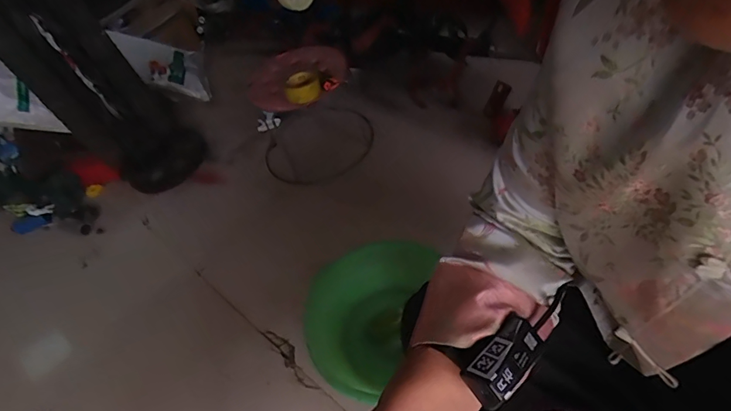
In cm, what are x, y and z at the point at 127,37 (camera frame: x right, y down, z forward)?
(-87.6, -61.9, 158.8)

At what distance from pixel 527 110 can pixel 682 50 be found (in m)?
0.120

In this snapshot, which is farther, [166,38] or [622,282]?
[166,38]

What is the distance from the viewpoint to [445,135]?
52.40 inches

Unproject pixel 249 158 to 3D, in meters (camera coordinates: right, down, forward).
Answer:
(-0.391, -0.159, 1.453)

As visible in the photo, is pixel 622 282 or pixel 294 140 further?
pixel 294 140

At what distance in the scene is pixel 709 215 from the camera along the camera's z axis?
21.1cm

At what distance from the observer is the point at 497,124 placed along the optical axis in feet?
3.890

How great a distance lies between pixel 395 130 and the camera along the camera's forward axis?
135.0 cm

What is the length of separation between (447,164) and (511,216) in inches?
38.31

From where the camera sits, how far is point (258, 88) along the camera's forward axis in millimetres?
1200

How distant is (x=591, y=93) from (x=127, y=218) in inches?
54.53

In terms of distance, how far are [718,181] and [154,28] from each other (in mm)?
1969

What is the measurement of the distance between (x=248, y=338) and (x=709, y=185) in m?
0.984

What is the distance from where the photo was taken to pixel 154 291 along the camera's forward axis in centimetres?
127.9

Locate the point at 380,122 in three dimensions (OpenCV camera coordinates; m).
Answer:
(0.047, -0.262, 1.351)

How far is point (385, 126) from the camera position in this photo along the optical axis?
1.349m

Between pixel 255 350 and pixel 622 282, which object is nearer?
pixel 622 282

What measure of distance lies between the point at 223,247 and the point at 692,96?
124.8 centimetres

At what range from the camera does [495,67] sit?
48.34 inches

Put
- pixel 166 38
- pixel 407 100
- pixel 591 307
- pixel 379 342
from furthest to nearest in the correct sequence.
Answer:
pixel 166 38 > pixel 407 100 > pixel 379 342 > pixel 591 307

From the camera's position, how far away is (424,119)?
1341 millimetres

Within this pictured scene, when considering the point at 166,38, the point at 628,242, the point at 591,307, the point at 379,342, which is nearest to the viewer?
the point at 628,242
